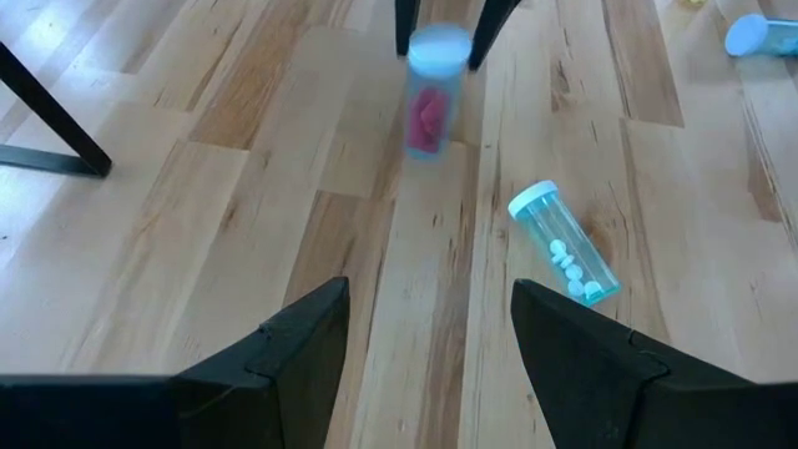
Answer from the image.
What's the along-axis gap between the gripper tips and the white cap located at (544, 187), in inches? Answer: It's 3.8in.
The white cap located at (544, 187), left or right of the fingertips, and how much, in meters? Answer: 0.060m to the right to line up with the white cap located at (544, 187).
